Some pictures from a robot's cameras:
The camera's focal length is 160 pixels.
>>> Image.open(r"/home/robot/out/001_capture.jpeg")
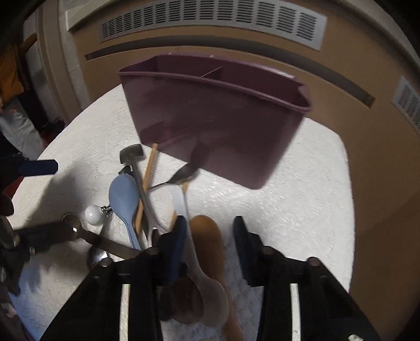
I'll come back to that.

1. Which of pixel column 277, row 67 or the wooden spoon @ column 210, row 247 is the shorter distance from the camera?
The wooden spoon @ column 210, row 247 is nearer the lens.
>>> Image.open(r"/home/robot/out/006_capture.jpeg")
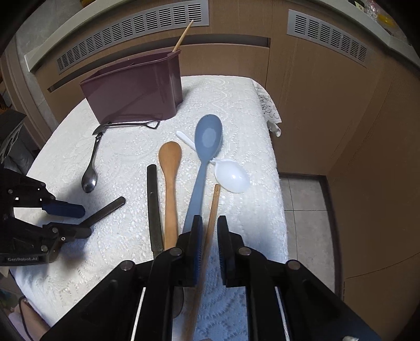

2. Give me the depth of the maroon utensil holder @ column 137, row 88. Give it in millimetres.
Roughly 203 mm.
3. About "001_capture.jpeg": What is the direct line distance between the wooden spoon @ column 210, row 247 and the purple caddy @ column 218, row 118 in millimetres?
Around 106 mm.
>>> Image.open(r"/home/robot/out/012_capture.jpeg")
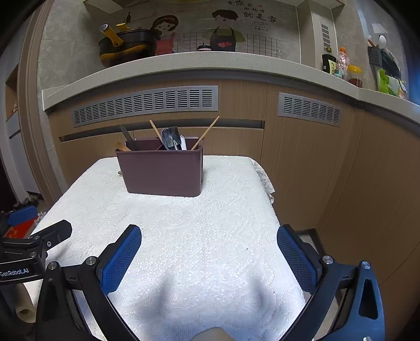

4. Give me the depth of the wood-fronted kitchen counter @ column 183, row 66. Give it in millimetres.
The wood-fronted kitchen counter @ column 183, row 66 sits about 376 mm away.
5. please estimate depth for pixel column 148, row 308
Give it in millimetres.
The camera is 138 mm from pixel column 148, row 308.
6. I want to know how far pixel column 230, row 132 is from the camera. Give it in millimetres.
500 mm, roughly.
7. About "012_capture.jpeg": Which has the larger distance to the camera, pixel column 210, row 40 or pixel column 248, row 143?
Pixel column 210, row 40 lies farther out.
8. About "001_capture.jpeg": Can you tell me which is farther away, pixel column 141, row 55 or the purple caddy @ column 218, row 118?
It would be pixel column 141, row 55.
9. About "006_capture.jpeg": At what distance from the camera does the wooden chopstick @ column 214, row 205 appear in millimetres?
Approximately 159 mm.
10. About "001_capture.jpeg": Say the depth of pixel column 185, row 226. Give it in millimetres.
It's roughly 109 mm from the lens.
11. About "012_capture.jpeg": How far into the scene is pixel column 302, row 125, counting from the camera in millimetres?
Maybe 470 mm.
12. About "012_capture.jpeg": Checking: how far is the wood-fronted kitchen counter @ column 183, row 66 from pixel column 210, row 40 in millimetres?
Roughly 666 mm in a straight line.
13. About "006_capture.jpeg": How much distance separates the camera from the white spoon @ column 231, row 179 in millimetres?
174 mm or so.
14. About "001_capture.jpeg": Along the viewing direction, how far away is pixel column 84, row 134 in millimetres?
221 mm.
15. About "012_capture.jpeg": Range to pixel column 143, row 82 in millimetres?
Estimated at 417 mm.
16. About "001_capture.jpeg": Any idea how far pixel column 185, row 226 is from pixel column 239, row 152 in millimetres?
They're about 79 mm apart.
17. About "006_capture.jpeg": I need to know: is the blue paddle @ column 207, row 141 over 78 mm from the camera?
Yes
